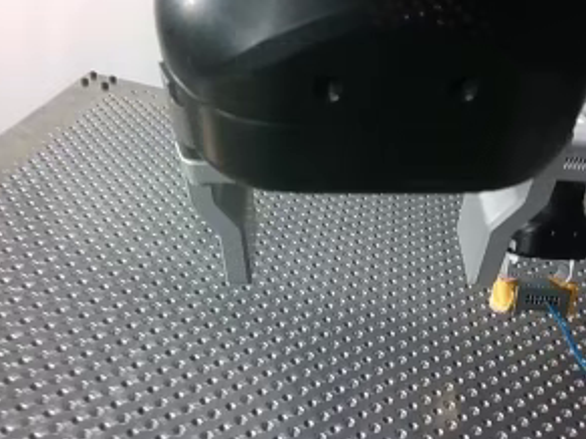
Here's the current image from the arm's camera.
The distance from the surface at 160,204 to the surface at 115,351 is 22.3 cm.
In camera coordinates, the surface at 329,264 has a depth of 62.8 cm.
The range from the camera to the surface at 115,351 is 48.8 cm.
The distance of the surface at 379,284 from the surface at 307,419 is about 19.3 cm.
